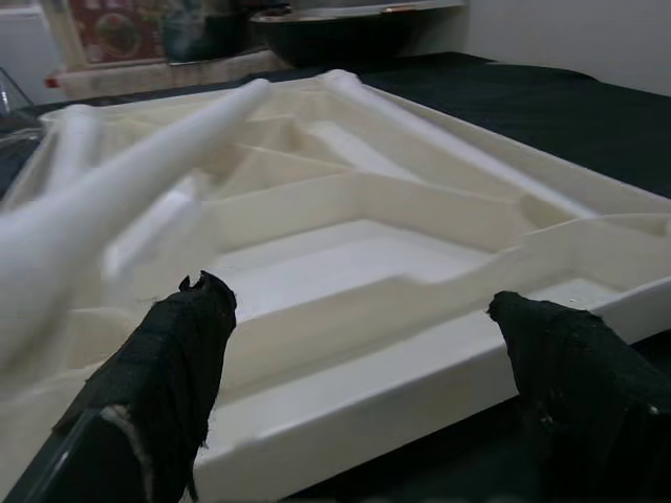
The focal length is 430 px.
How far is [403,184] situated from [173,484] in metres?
0.217

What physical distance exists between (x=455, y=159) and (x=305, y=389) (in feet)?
0.710

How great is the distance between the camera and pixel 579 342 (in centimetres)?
7.2

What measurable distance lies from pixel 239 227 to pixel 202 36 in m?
0.901

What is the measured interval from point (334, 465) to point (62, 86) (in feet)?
3.526

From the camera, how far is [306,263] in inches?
9.64

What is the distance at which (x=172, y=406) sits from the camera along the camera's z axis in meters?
0.068

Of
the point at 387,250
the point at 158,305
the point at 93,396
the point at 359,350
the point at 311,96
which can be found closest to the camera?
the point at 93,396

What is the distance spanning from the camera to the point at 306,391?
15.3 cm

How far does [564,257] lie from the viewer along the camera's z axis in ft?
0.657

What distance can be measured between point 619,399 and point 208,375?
71 mm

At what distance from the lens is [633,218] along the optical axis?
19.3cm

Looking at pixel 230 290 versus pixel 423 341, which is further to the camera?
pixel 423 341

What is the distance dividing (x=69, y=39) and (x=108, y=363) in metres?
1.121

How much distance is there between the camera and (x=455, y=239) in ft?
0.811

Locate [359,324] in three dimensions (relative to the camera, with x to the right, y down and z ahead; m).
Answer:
(0.007, 0.028, 0.165)

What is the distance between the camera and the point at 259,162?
0.318 m

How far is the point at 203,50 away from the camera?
982mm

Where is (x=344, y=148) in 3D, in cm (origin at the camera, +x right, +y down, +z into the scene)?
(0.4, -9.1, 37.3)

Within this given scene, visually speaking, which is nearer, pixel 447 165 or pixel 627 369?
pixel 627 369

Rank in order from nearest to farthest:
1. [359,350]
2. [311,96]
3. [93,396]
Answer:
[93,396], [359,350], [311,96]

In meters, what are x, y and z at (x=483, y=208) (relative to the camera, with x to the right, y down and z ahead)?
(0.078, -0.024, 0.232)
